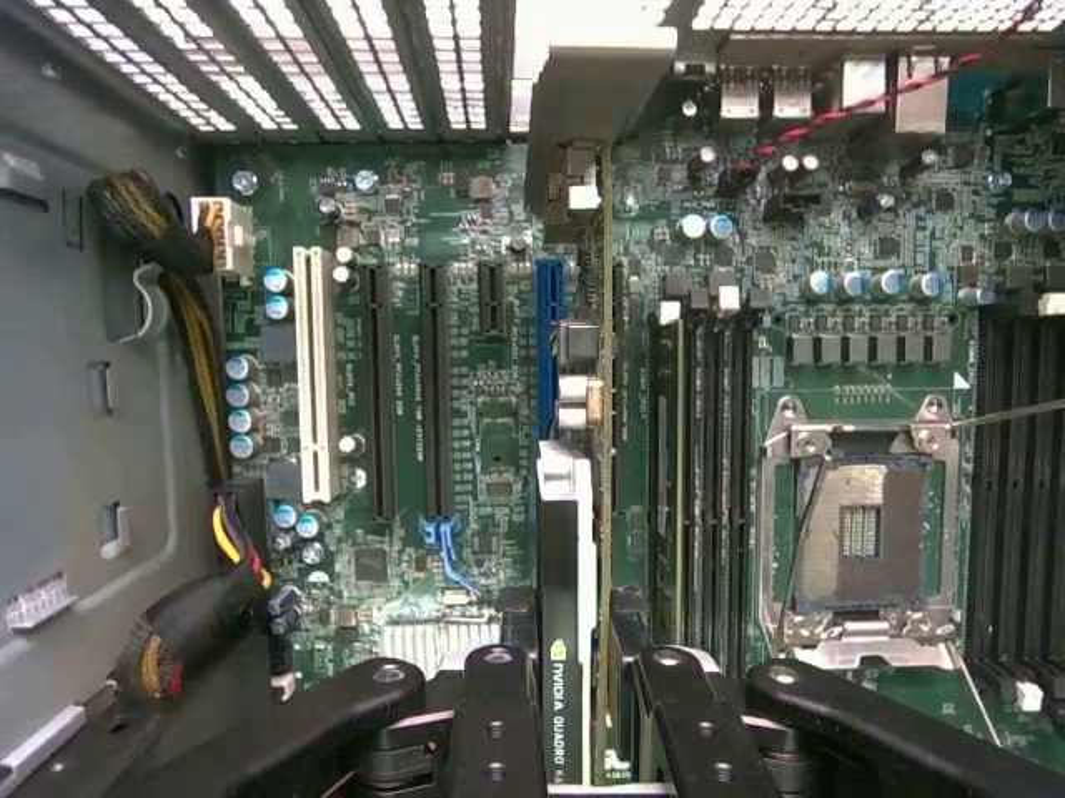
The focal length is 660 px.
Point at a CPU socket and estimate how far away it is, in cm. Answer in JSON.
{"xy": [871, 591], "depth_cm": 24.6}
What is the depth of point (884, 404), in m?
0.243
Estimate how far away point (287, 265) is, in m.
0.230
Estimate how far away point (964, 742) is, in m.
0.082
